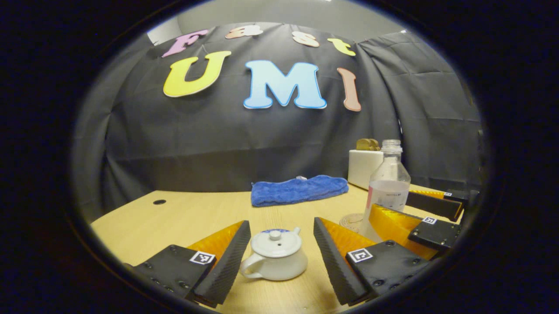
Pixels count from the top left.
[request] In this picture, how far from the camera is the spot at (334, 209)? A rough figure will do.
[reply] Its depth is about 0.38 m.
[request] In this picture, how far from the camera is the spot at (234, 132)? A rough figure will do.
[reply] Its depth is about 0.57 m.
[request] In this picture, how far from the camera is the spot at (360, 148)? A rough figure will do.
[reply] Its depth is about 0.55 m.
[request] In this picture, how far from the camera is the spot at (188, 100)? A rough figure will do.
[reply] Its depth is about 0.50 m.
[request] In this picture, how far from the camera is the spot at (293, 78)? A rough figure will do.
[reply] Its depth is about 0.59 m.
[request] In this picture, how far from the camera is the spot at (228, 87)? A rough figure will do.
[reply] Its depth is about 0.54 m.
